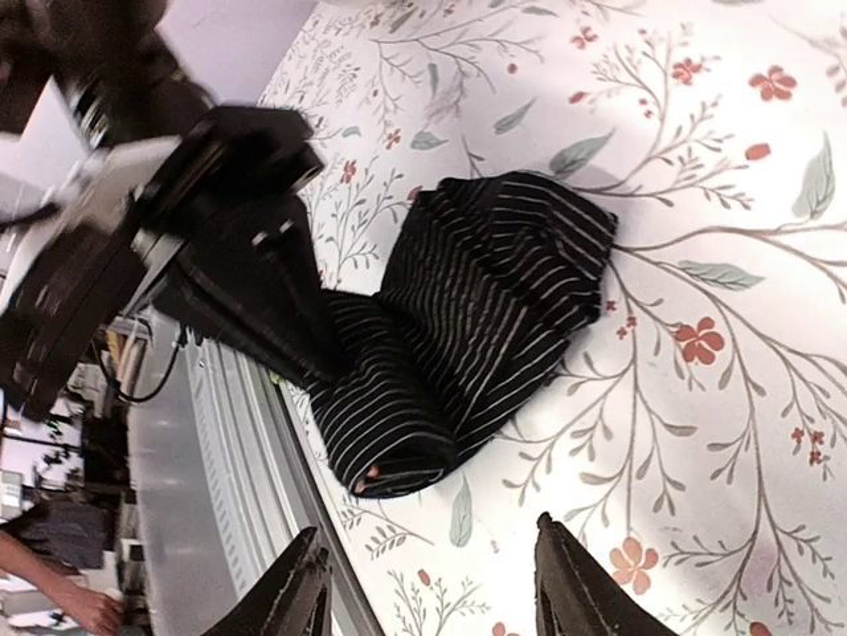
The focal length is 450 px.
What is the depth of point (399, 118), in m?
0.268
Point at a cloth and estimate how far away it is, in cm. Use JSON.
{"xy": [495, 268], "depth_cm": 16.1}
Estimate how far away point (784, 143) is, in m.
0.107
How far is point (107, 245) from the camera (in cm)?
9.4
